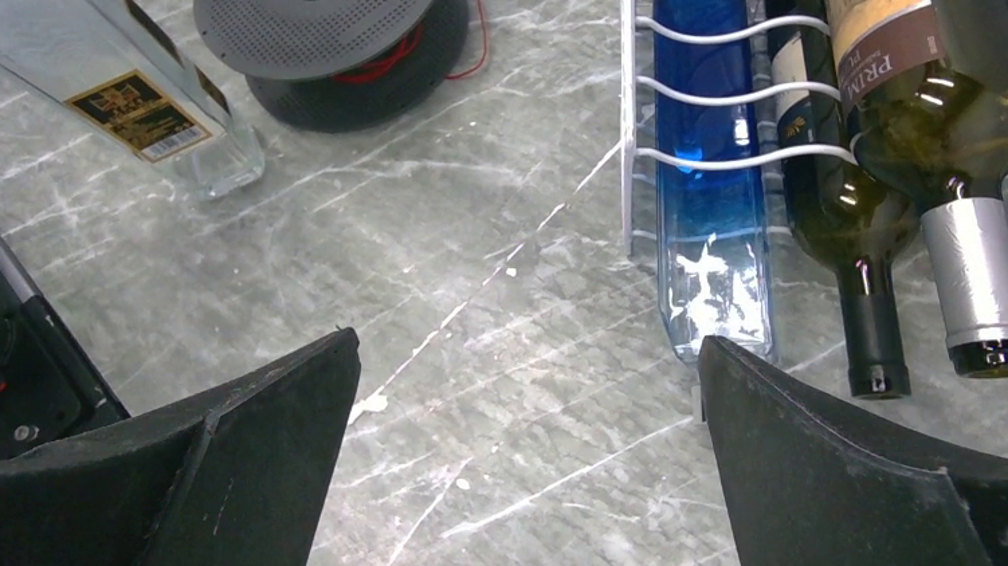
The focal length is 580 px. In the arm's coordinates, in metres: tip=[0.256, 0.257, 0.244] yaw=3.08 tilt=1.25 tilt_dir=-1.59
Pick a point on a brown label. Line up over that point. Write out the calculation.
Brown label: at (879, 11)
Where the gripper would land: (589, 438)
Error right in the picture ≈ 0.142 m
Error up in the picture ≈ 0.160 m
Picture right, in the arm's axes = (cos(yaw), sin(yaw)) = (cos(3.08), sin(3.08)) = (-0.998, 0.062)
Picture up, in the arm's axes = (-sin(yaw), cos(yaw)) = (-0.062, -0.998)
Move = error right · picture right + error up · picture up = 0.142 · (-0.998, 0.062) + 0.160 · (-0.062, -0.998) = (-0.152, -0.151) m
Target = tip + move = (0.256, 0.257) + (-0.152, -0.151) = (0.104, 0.106) m
Distance to move = √((-0.152)² + (-0.151)²) = 0.214 m
Lined up already (within 0.02 m)? 0.214 ≥ 0.02, so no
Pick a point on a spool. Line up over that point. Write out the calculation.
Spool: at (338, 27)
Where the gripper would land: (589, 438)
Error right in the picture ≈ -0.166 m
Error up in the picture ≈ 0.277 m
Picture right, in the arm's axes = (cos(yaw), sin(yaw)) = (cos(3.08), sin(3.08)) = (-0.998, 0.062)
Picture up, in the arm's axes = (-sin(yaw), cos(yaw)) = (-0.062, -0.998)
Move = error right · picture right + error up · picture up = -0.166 · (-0.998, 0.062) + 0.277 · (-0.062, -0.998) = (0.148, -0.287) m
Target = tip + move = (0.256, 0.257) + (0.148, -0.287) = (0.404, -0.030) m
Distance to move = √(0.148² + (-0.287)²) = 0.323 m
Lined up already (within 0.02 m)? 0.323 ≥ 0.02, so no
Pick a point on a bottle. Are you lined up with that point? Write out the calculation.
Bottle: at (852, 216)
Where the gripper would land: (589, 438)
Error right in the picture ≈ 0.157 m
Error up in the picture ≈ 0.113 m
Picture right, in the arm's axes = (cos(yaw), sin(yaw)) = (cos(3.08), sin(3.08)) = (-0.998, 0.062)
Picture up, in the arm's axes = (-sin(yaw), cos(yaw)) = (-0.062, -0.998)
Move = error right · picture right + error up · picture up = 0.157 · (-0.998, 0.062) + 0.113 · (-0.062, -0.998) = (-0.164, -0.103) m
Target = tip + move = (0.256, 0.257) + (-0.164, -0.103) = (0.092, 0.154) m
Distance to move = √((-0.164)² + (-0.103)²) = 0.194 m
Lined up (within 0.02 m)? 0.194 ≥ 0.02, so no
